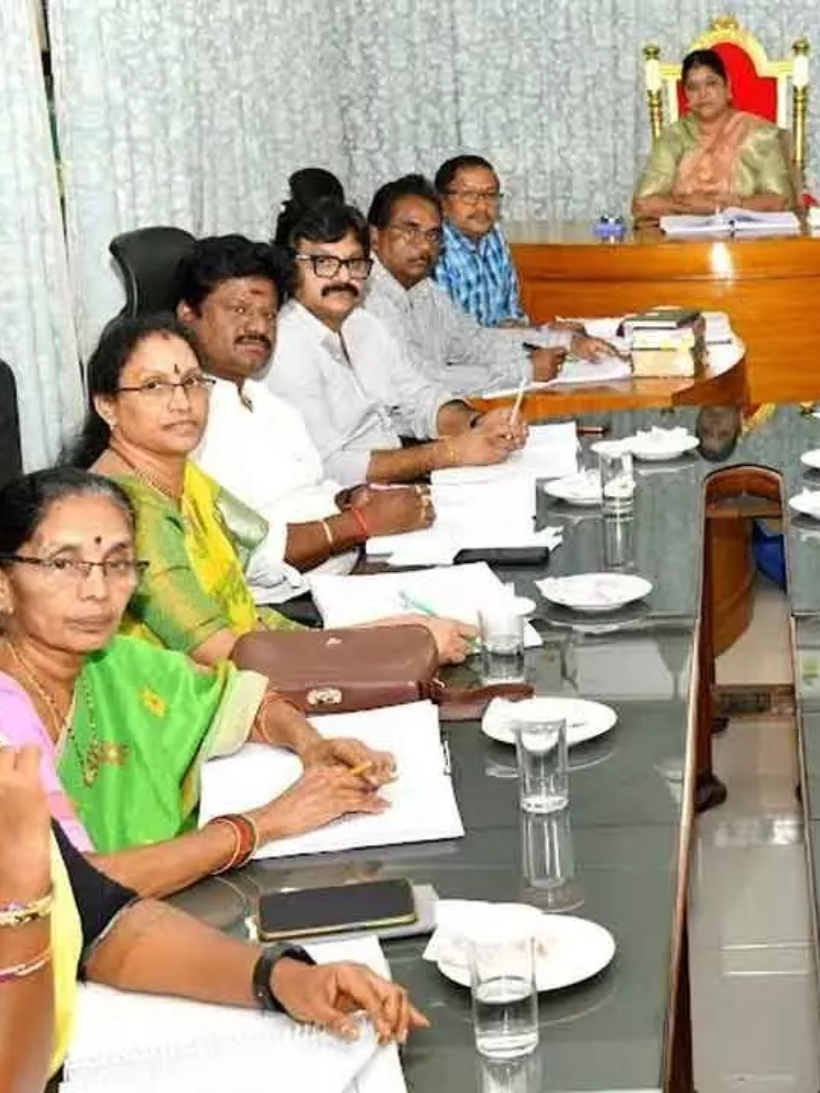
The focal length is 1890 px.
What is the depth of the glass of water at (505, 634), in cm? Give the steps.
Edges: (507, 594), (499, 684)
Real size across the line of sight ≈ 11.9 cm
Size in the image = √((507 − 499)² + (684 − 594)²) = 90 px
Distance = focal length × real size ÷ size in the image = 1890 × 11.9 ÷ 90 = 249.9 cm
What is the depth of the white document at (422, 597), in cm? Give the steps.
Edges: (313, 603), (514, 589)
Real size across the line of sight ≈ 30.3 cm
Size in the image = √((514 − 313)² + (603 − 589)²) = 201 px
Distance = focal length × real size ÷ size in the image = 1890 × 30.3 ÷ 201 = 284.9 cm
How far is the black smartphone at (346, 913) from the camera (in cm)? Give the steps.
Edges: (254, 919), (416, 902)
Real size across the line of sight ≈ 15.5 cm
Size in the image = √((416 − 254)² + (919 − 902)²) = 163 px
Distance = focal length × real size ÷ size in the image = 1890 × 15.5 ÷ 163 = 179.7 cm
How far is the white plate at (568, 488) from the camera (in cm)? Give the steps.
Edges: (541, 488), (601, 488)
Real size across the line of sight ≈ 10.9 cm
Size in the image = 601 − 541 = 60 px
Distance = focal length × real size ÷ size in the image = 1890 × 10.9 ÷ 60 = 343.4 cm
